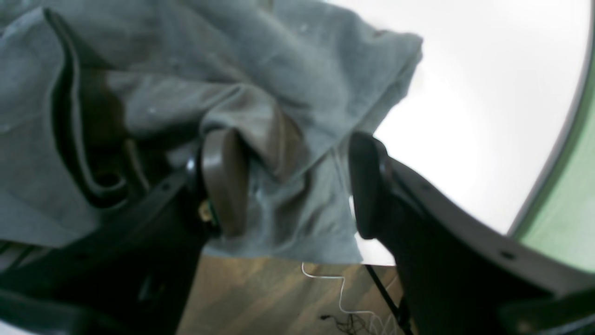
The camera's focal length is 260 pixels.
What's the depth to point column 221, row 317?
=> 119.9 cm
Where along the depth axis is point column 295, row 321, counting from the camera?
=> 128.1 cm
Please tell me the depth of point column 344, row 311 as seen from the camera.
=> 130.6 cm
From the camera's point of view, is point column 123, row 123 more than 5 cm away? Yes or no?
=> yes
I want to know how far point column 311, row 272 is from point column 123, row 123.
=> 120.1 cm
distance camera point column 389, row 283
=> 127.4 cm
